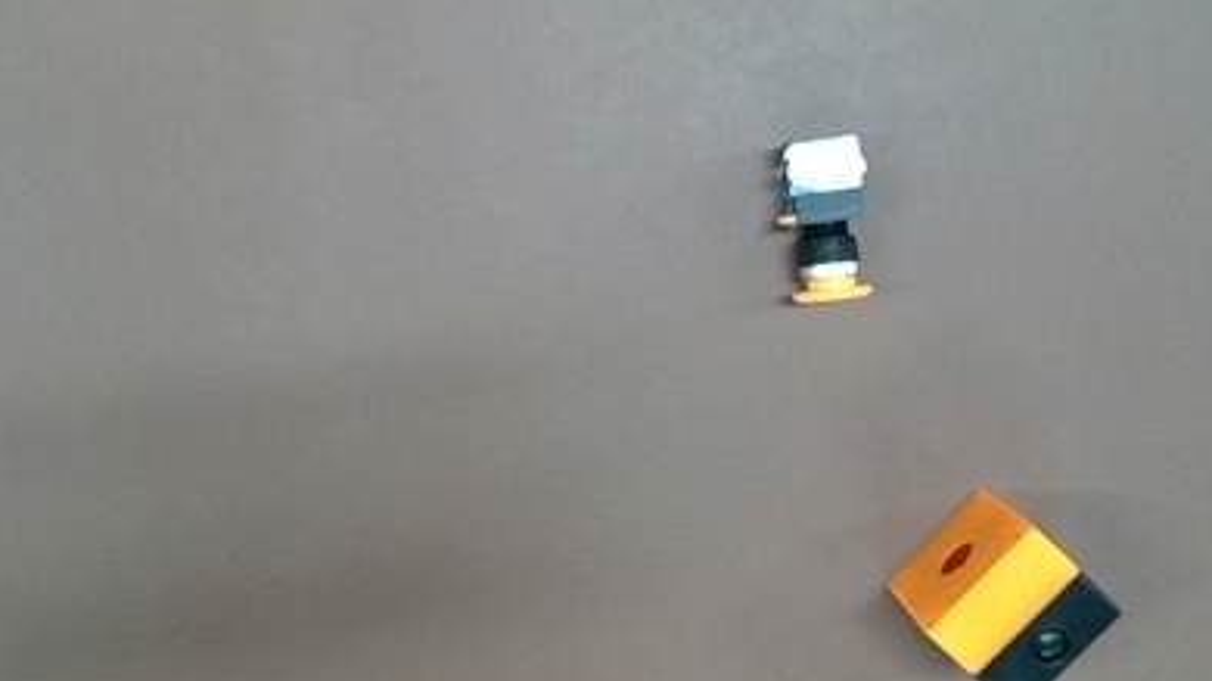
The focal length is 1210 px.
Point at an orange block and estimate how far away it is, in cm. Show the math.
Position in the image: (989, 570)
Opposite edges: (926, 635), (1034, 527)
Size in pixels = √((1034 - 926)² + (635 - 527)²) = 153 px
True size ≈ 7.1 cm
Distance from the camera = focal length · true size / size in pixels = 1210 · 7.1 / 153 = 56.2 cm
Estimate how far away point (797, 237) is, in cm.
59.7
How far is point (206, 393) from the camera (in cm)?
60.8
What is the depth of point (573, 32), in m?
0.573
